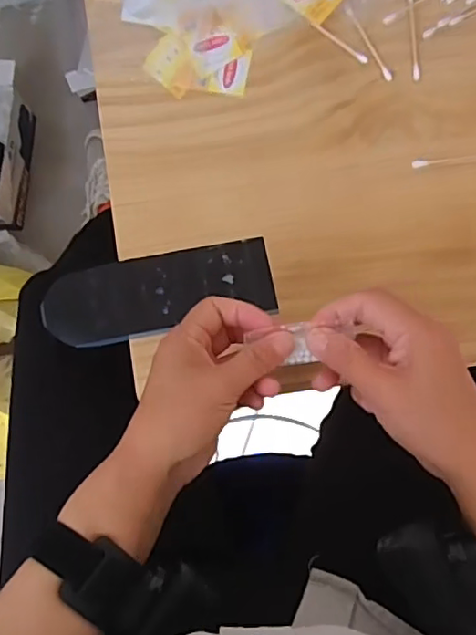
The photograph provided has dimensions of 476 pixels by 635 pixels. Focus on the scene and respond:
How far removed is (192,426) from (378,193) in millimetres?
236

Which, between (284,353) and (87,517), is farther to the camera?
(284,353)

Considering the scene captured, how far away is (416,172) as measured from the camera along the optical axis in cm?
44.7

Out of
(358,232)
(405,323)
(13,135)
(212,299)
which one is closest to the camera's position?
(405,323)

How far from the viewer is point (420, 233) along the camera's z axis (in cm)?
43.4

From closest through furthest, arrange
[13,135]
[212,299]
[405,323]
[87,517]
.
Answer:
1. [87,517]
2. [405,323]
3. [212,299]
4. [13,135]

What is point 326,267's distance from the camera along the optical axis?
17.23 inches

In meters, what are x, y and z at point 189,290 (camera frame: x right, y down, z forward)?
(-0.038, -0.020, 0.437)

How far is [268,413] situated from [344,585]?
0.612m

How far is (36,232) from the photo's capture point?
0.991m

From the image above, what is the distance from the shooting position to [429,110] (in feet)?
1.505

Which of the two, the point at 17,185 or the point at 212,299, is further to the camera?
the point at 17,185

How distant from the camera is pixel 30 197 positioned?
3.345 feet

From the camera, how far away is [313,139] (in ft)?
1.467

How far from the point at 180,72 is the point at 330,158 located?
138 millimetres

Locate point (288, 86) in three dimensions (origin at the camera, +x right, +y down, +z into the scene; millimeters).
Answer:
(38, -178, 457)

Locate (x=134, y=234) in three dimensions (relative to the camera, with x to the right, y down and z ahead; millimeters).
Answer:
(-82, -65, 446)

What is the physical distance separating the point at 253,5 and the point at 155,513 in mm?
407

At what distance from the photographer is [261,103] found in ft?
1.494

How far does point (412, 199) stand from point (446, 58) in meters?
0.118

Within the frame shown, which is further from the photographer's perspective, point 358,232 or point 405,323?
point 358,232

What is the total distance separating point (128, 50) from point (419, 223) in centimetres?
26.9

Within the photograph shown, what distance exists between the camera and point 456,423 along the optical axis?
12.03 inches
